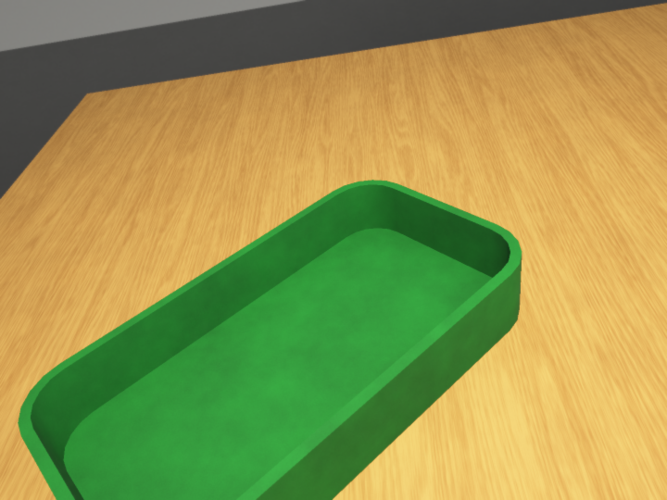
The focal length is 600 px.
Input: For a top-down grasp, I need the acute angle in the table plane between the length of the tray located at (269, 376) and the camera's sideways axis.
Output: Approximately 42°
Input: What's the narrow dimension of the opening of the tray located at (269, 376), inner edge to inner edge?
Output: Approximately 18.9cm
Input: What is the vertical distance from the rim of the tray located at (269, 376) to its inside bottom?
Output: Approximately 5.4cm
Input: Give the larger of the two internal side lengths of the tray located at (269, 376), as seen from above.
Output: Approximately 36.1cm
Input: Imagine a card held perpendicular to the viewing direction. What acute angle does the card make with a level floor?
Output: Approximately 53°
